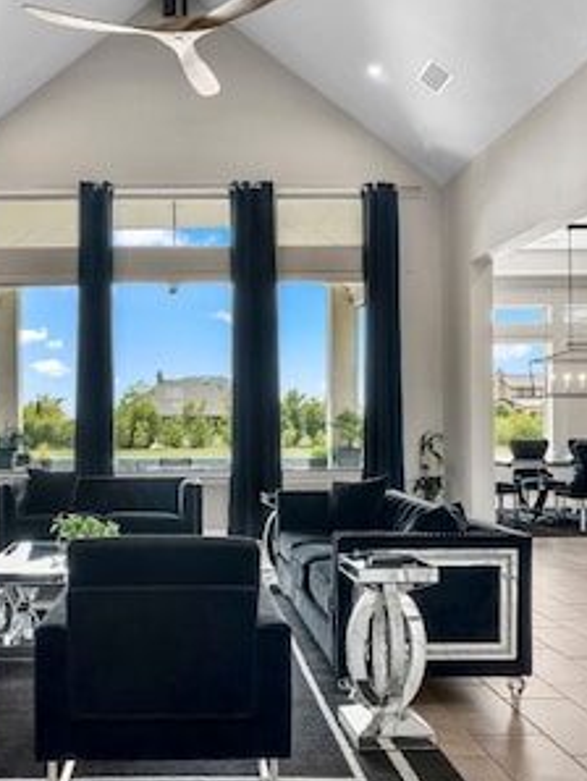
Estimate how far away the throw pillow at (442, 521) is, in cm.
448.4
